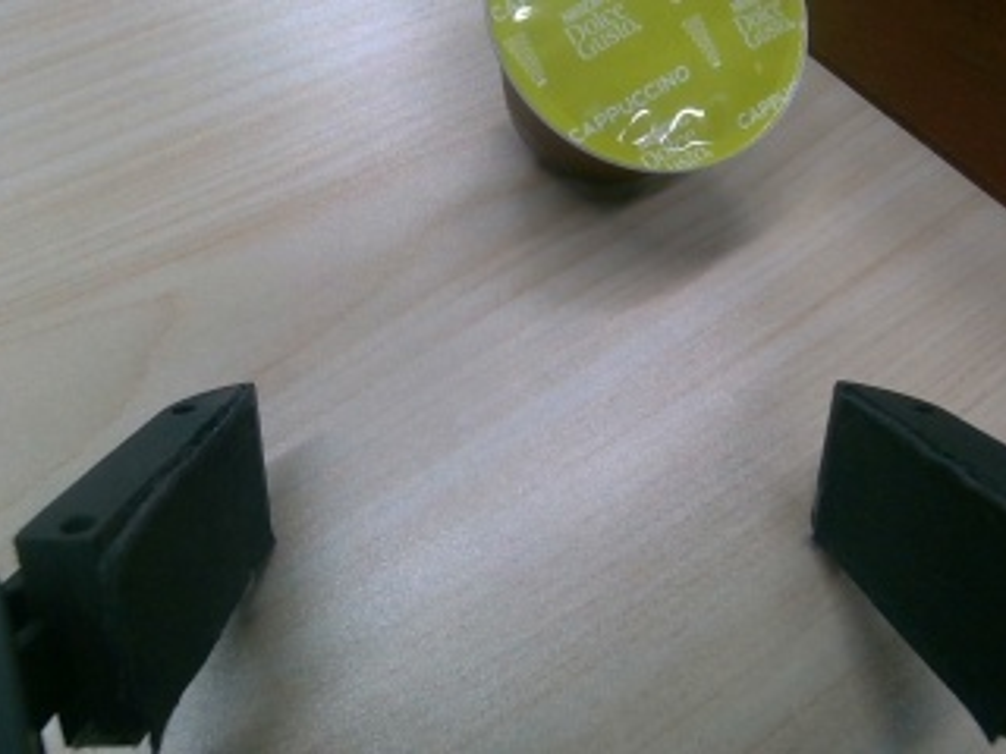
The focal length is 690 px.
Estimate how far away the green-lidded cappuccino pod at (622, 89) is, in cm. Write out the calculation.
Actual span ≈ 4.7 cm
Edges: (507, 89), (793, 89)
Apparent span = 793 - 507 = 286 px
Depth = focal length × actual span / apparent span = 690 × 4.7 / 286 = 11.3 cm
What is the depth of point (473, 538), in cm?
10.6
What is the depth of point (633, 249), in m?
0.131
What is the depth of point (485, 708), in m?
0.096
